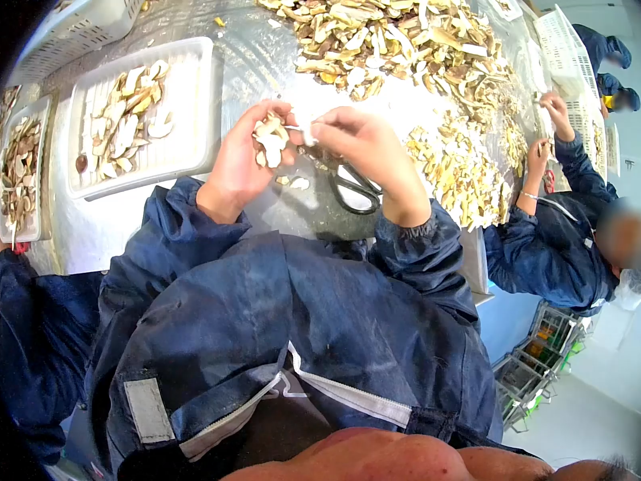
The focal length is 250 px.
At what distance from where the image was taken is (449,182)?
1.431ft

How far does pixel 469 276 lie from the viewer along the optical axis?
75.0cm

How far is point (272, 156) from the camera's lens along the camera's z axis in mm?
301

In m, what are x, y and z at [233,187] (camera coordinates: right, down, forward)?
(-0.102, -0.061, 0.268)

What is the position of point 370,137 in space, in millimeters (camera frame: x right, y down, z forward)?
(50, -108, 238)

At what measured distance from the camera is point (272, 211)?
0.36 meters

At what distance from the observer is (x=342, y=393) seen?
139mm

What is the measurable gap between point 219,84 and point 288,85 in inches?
4.17

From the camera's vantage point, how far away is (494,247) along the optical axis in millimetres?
689

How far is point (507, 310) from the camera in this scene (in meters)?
2.05

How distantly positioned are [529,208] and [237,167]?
2.376 ft

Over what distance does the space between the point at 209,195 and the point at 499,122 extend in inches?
26.71

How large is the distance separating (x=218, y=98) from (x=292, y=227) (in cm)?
23.2

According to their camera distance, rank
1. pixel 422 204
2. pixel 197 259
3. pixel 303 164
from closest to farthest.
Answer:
pixel 197 259
pixel 422 204
pixel 303 164

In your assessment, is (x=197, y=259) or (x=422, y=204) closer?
(x=197, y=259)

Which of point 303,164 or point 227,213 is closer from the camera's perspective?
point 227,213

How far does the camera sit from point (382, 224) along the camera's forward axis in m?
0.32

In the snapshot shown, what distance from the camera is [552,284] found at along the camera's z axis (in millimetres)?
428

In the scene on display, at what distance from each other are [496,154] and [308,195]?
492mm

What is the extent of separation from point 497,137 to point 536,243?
0.31 m

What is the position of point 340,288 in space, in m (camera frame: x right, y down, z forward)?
(0.016, 0.039, 0.198)

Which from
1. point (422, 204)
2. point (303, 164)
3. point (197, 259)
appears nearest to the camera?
point (197, 259)
